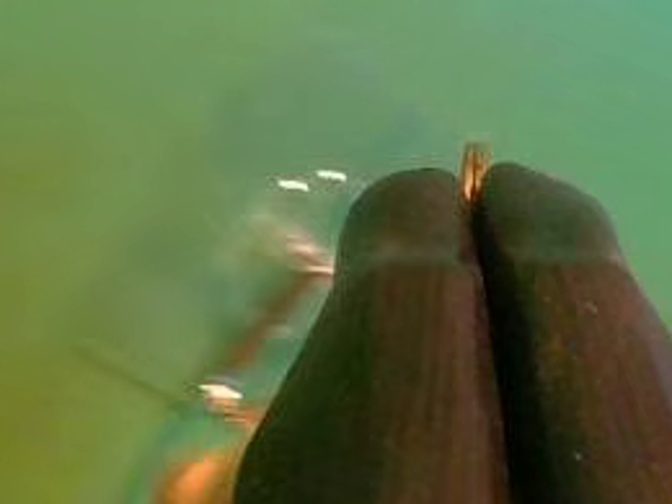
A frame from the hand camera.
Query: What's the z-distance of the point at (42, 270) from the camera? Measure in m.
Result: approximately 0.148 m
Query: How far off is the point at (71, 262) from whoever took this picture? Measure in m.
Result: approximately 0.150 m
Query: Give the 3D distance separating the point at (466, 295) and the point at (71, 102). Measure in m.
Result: approximately 0.081 m
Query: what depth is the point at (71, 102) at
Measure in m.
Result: approximately 0.139 m
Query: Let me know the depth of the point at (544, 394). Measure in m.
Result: approximately 0.068 m
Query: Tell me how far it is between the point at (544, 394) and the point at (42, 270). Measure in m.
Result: approximately 0.097 m
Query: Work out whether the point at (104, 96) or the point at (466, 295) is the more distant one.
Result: the point at (104, 96)
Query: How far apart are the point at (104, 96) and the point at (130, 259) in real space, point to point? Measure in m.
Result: approximately 0.026 m
